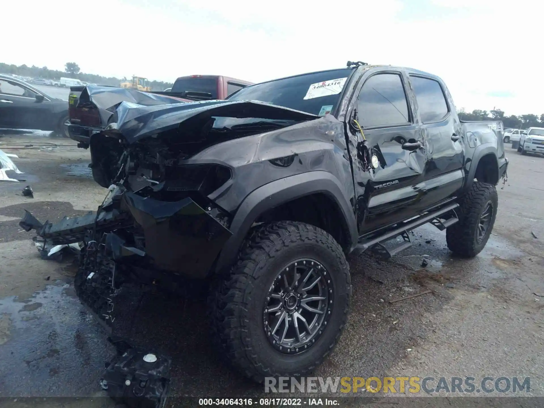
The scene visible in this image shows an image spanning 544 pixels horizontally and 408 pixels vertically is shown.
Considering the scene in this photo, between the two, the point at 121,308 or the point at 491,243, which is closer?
the point at 121,308

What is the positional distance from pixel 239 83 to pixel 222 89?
496 mm

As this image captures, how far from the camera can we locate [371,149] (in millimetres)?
2938

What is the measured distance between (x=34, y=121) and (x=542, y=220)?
13164mm

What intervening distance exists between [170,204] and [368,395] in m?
1.61

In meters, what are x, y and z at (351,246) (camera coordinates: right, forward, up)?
(0.57, 2.79, -0.30)

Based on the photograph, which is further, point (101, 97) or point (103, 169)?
point (101, 97)

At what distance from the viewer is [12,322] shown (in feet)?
9.07

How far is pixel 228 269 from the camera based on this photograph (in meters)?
2.11

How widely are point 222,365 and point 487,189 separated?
3740mm

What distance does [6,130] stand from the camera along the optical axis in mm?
13164

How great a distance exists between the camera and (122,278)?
8.31 ft

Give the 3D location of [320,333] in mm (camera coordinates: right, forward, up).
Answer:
(302, 2410, -808)

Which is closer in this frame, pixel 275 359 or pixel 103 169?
pixel 275 359

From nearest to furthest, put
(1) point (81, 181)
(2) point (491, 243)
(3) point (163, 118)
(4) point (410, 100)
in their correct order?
1. (3) point (163, 118)
2. (4) point (410, 100)
3. (2) point (491, 243)
4. (1) point (81, 181)

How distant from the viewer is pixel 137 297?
128 inches

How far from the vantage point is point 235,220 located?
80.0 inches

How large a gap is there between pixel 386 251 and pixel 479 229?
2.22 m

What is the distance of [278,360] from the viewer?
87.1 inches

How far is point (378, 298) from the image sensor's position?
3.51 meters

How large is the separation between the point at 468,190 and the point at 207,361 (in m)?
3.57

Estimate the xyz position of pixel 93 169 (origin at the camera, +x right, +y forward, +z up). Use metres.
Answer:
(-1.40, 3.03, 0.27)

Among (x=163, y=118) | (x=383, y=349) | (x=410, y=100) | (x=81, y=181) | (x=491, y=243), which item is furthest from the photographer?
(x=81, y=181)
